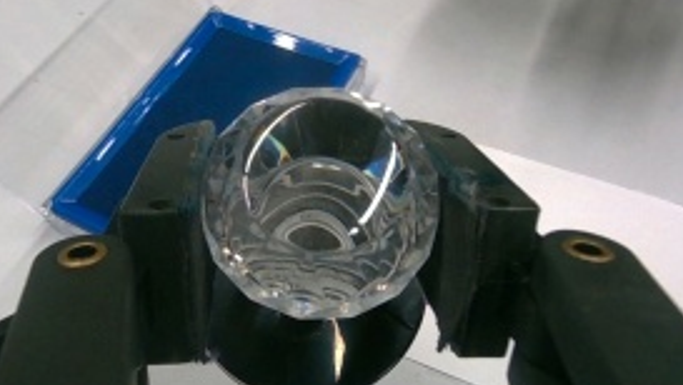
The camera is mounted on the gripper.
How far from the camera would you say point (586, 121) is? Roughly 27cm
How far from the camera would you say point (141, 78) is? Roughly 26cm
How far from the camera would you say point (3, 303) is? Roughly 20cm
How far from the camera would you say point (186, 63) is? Roughly 26cm
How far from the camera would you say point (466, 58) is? Roughly 29cm
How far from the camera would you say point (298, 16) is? Roughly 30cm
